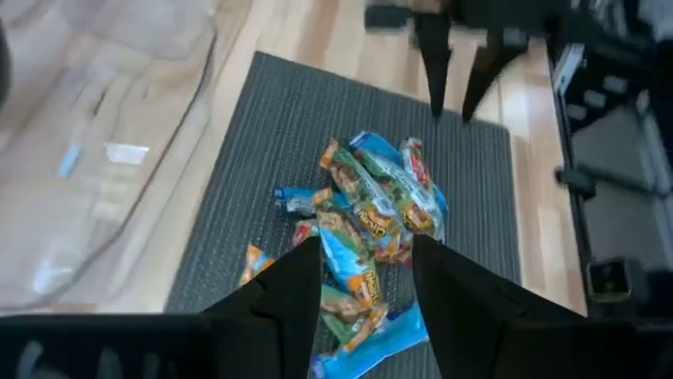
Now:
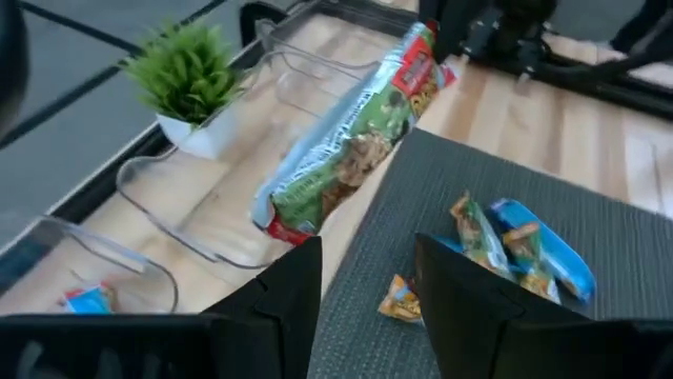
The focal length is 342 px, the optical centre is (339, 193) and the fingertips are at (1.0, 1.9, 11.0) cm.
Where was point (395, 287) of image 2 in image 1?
[252, 258]
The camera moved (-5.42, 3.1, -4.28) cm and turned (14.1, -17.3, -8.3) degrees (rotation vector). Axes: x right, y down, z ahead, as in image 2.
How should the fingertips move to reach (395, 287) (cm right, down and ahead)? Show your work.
Match in image 1: (252, 258)
Lens distortion: small
With the camera's turn undone = (252, 258) rotated by (-14.1, 17.3, 8.3) degrees = (340, 341)
Parallax in x = 340 − 395 = -55 px
Pixels from centre = 340 − 339 = 1 px
Depth = (focal length × move right − pixels from centre × move ahead) ÷ parallax = (342 × (-5.42) − 1 × (-4.28)) ÷ (-55) = (-1853.64 − (-4.28)) ÷ (-55) = -1849.36 ÷ (-55) = 33.6 cm
Right of the camera = (x − centre x) × depth ÷ focal length = (395 − 339) × 33.6 ÷ 342 = 5.5 cm
Down from the camera = (y − centre y) × depth ÷ focal length = (287 − 193) × 33.6 ÷ 342 = 9.2 cm
Offset = (right, down, depth) − fingertips = (5.5, 9.2, 33.6) − (1.0, 1.9, 11.0) = (4.5, 7.3, 22.6) cm
Between the fingers? no
